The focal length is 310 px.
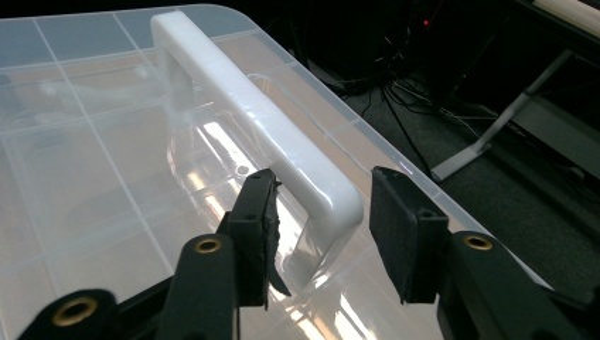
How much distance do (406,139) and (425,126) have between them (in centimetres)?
18.0

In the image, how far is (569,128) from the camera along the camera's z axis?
4.135 ft

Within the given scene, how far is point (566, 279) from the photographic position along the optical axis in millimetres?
1195

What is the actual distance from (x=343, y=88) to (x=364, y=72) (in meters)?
0.139

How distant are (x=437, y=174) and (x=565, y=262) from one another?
0.598 metres

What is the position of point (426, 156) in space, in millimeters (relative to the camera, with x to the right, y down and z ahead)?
(619, -64, 1495)

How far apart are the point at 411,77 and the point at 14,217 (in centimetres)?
200.7

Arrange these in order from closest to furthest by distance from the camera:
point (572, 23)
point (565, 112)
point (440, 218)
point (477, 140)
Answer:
point (440, 218)
point (572, 23)
point (565, 112)
point (477, 140)

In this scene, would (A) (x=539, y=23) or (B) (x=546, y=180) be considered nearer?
(A) (x=539, y=23)

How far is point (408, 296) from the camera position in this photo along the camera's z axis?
0.255 feet

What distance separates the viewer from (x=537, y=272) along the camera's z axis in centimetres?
118.6

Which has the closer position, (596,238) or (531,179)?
(596,238)

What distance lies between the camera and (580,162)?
1.288 m

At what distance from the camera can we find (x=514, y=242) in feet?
4.128

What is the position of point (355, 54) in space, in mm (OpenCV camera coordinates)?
(295, -603, 1609)

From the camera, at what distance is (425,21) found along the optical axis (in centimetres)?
150.9

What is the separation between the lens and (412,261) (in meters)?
0.075

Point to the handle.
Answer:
[255, 106]
